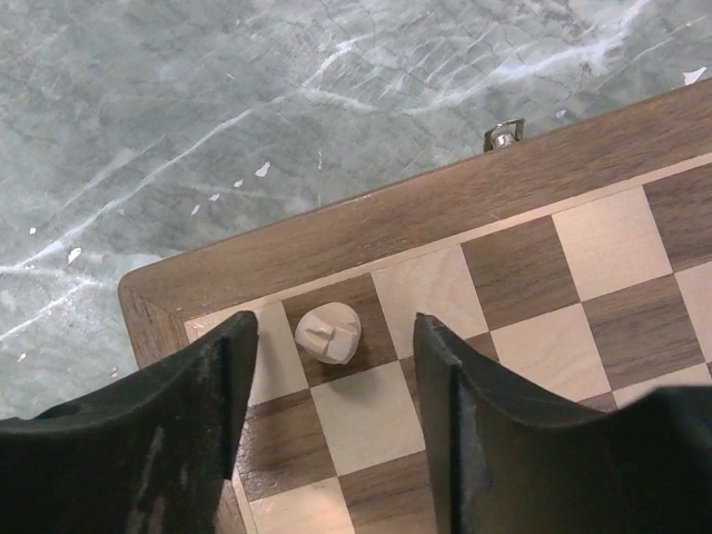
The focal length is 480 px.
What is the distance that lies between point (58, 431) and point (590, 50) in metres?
0.20

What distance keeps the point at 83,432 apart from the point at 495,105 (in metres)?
0.17

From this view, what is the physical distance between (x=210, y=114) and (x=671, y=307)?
0.581ft

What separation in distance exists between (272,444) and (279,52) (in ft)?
0.47

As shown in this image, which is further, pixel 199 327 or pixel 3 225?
pixel 3 225

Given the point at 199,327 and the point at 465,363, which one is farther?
the point at 199,327

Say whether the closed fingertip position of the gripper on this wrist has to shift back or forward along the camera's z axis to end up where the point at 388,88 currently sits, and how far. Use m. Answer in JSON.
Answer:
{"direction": "forward", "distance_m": 0.036}

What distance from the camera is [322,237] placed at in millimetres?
160

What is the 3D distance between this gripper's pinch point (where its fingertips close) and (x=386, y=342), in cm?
1.9

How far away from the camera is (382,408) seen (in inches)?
6.17

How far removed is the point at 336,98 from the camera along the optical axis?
0.19m

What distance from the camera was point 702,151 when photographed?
0.15 m

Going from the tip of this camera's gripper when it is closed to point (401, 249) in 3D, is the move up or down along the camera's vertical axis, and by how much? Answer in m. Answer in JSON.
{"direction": "up", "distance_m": 0.024}

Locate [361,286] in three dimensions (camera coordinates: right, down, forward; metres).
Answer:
(0.002, 0.006, 0.158)

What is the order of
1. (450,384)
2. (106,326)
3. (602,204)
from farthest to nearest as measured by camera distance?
(106,326) > (602,204) > (450,384)

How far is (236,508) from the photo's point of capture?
0.16 meters

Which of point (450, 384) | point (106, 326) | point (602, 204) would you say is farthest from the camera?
point (106, 326)

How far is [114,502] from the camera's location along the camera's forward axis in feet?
0.21

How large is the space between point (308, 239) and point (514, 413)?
10.3 centimetres

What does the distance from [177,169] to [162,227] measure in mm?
23

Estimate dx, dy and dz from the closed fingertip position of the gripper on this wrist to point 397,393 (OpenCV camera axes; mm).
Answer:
(20, 23, 7)

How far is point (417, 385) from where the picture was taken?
0.512 feet

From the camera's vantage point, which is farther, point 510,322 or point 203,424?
point 510,322

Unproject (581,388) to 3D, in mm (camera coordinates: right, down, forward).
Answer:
(72, 39, 154)

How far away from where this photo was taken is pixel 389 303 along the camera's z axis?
6.21 inches

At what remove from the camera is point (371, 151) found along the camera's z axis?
18.5 centimetres

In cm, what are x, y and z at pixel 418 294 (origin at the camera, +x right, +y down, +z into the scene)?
(2.0, 0.9, 15.7)
